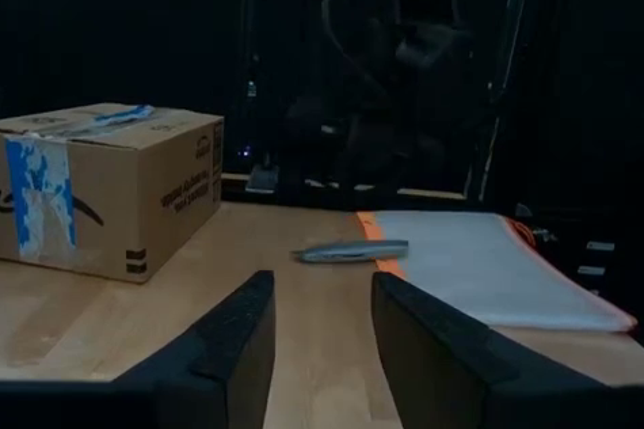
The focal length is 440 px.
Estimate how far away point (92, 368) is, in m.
0.345
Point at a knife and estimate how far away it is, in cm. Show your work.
Location: (353, 250)
Edge pixels: (295, 255), (408, 248)
Size in the image = sqrt((408 - 295)^2 + (255 - 248)^2) = 113 px
True size: about 15.4 cm
Distance = focal length * true size / size in the image = 440 * 15.4 / 113 = 60.0 cm
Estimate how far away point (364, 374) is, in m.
0.362
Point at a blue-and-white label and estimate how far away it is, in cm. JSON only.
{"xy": [41, 189], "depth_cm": 45.1}
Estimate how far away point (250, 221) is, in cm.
67.7
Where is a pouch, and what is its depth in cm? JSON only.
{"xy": [481, 272], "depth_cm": 55.4}
